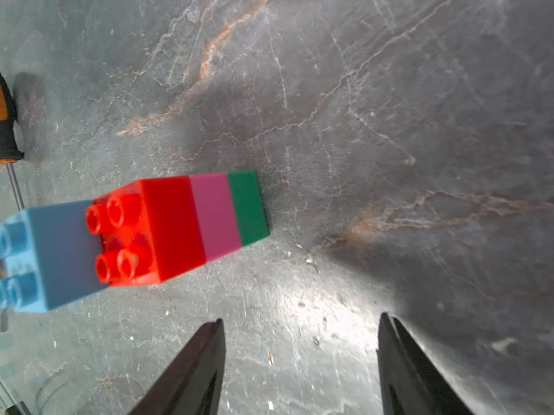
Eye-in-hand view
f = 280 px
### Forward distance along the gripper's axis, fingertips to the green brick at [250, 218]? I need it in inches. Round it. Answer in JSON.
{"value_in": 2}

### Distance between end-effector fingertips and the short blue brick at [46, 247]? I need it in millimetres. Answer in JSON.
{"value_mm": 93}

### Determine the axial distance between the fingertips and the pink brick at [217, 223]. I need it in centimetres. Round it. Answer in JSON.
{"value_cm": 3}

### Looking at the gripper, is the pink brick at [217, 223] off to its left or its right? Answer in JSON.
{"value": "left"}

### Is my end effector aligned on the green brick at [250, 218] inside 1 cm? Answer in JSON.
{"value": false}

